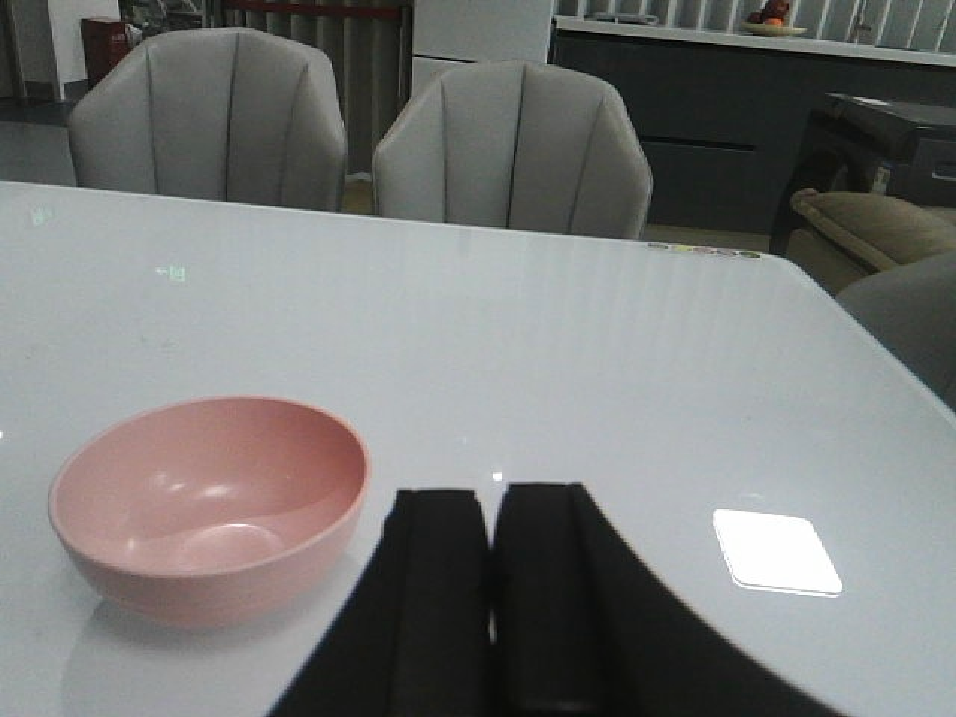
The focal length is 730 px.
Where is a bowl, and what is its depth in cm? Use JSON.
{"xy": [206, 508], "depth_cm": 38.0}
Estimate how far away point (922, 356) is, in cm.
69.3
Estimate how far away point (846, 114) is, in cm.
196.1
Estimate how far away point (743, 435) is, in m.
0.524
